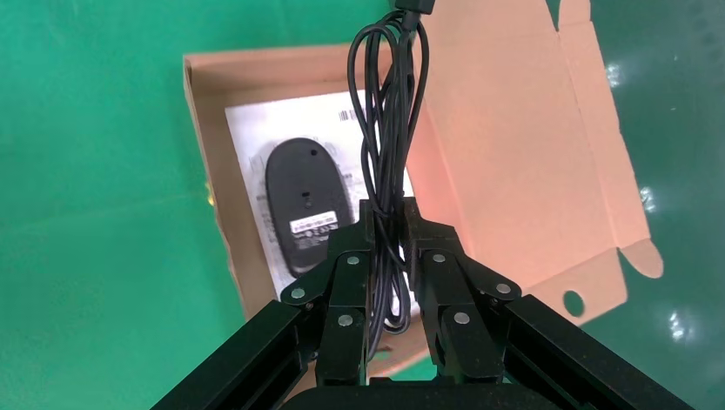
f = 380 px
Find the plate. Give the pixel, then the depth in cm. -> I'd need a view that shows the plate, and this one doesn't.
Depth of the box at (224, 190) from the viewer? Measure in cm. Roughly is fine. -> Around 30 centimeters.
the point at (352, 380) further from lens than the point at (605, 251) -> No.
Locate a mouse with one point. -> (305, 205)
Could you estimate how far the white printed sheet is from the camera? Measure in cm. Roughly is fine. -> Around 31 centimeters.
From the camera, how far is the point at (16, 129)? Measure in cm. Roughly is fine. -> Around 25 centimeters.
